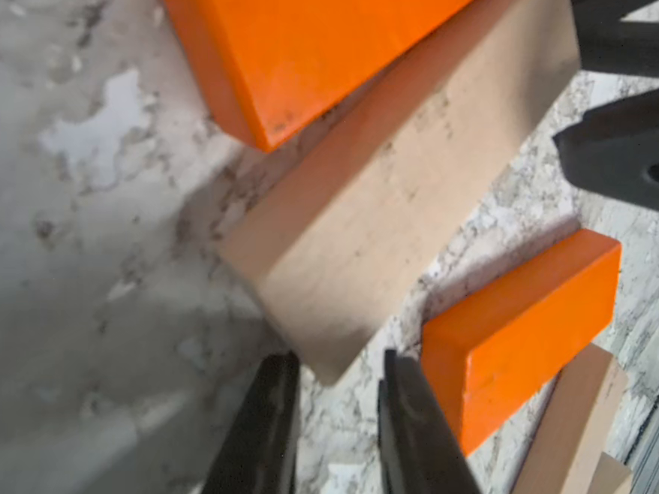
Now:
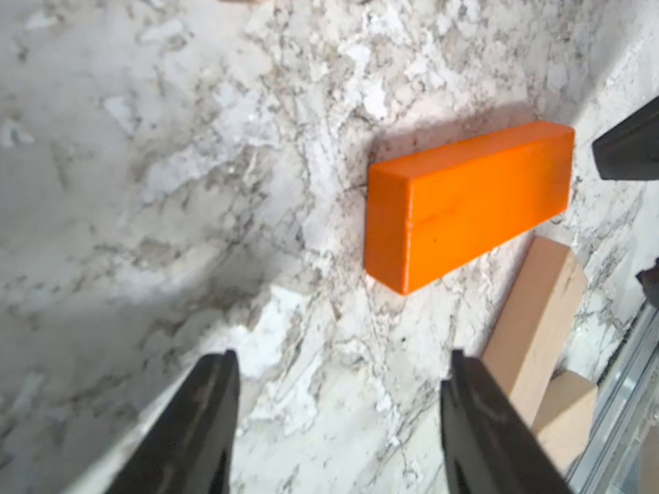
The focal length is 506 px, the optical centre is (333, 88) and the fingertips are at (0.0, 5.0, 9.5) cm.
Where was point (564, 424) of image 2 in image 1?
out of view
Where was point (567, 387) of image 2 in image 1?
[604, 481]
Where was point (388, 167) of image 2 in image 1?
[443, 327]
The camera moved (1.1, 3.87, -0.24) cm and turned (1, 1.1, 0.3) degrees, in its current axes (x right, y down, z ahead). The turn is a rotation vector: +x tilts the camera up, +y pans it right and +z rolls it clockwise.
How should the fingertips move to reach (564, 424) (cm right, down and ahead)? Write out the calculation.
Same point in image 1: out of view, so can't triangulate
Depth by eye ≈ 20.9 cm
Right of the camera ≈ 9.5 cm
Down from the camera ≈ 13.0 cm
From the fingertips = (right, down, depth) - fingertips = (9.5, 13.0, 20.9) - (0.0, 5.0, 9.5) = (9.5, 8.0, 11.4) cm
Between the fingers? no
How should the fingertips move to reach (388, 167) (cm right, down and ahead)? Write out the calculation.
Same point in image 1: (443, 327)
Lens distortion: small
Corrected for the turn = (443, 327) rotated by (-1, -1.1, -0.3) degrees = (435, 336)
Disparity in y = 336 - 167 = 169 px
Pixels from centre = 336 - 88 = 248 px
Depth = (focal length × move down - pixels from centre × move ahead) / disparity = (506 × 3.87 - 248 × (-0.24)) / 169 = (1958.22 - (-59.52)) / 169 = 2017.74 / 169 = 11.9 cm
Right of the camera = (x - centre x) × depth / focal length = (388 - 333) × 11.9 / 506 = 1.3 cm
Down from the camera = (y - centre y) × depth / focal length = (167 - 88) × 11.9 / 506 = 1.9 cm
From the fingertips = (right, down, depth) - fingertips = (1.3, 1.9, 11.9) - (0.0, 5.0, 9.5) = (1.3, -3.1, 2.4) cm
Between the fingers? no
